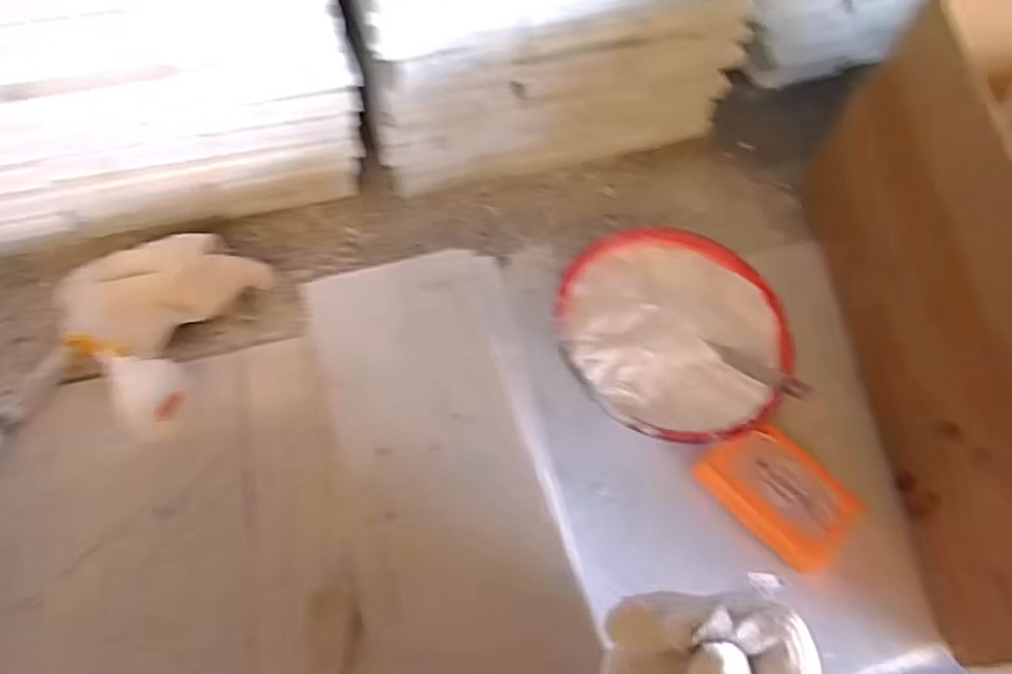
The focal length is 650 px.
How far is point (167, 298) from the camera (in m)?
0.450
